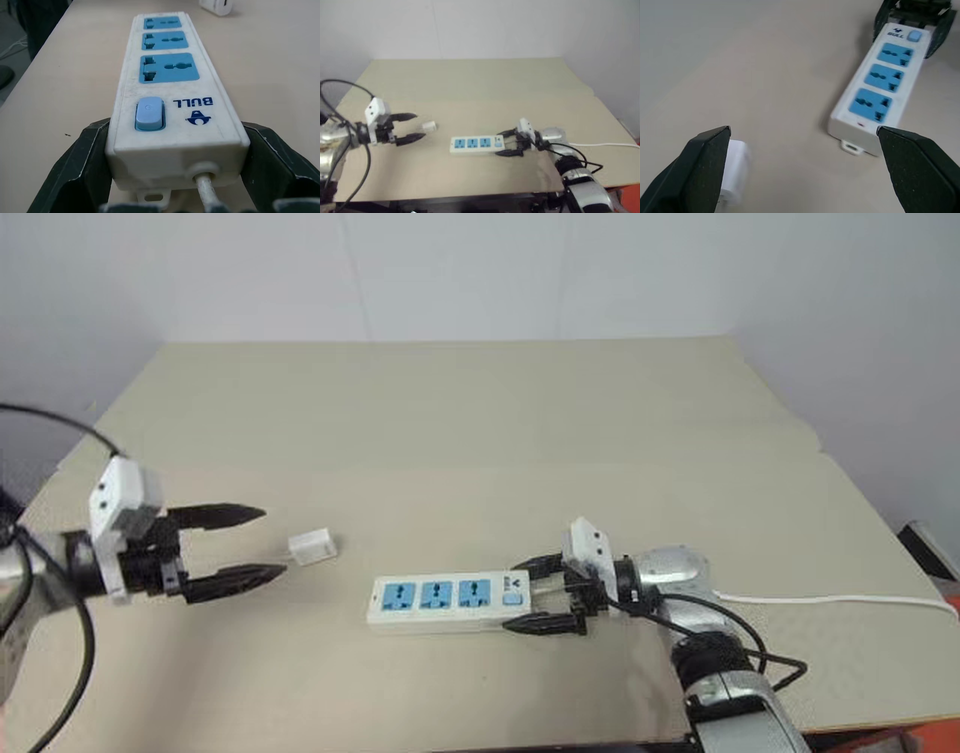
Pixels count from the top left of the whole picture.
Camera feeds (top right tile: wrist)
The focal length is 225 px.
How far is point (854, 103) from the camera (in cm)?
21.1
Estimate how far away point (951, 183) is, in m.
0.060
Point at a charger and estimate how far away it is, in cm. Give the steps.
Pixel: (734, 173)
Edge pixels: (728, 206), (741, 141)
Size in pixels = √((741 − 728)² + (206 − 141)²) = 66 px
Real size ≈ 5.7 cm
Depth = focal length × real size / size in pixels = 225 × 5.7 / 66 = 19.4 cm
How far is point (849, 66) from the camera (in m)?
0.294
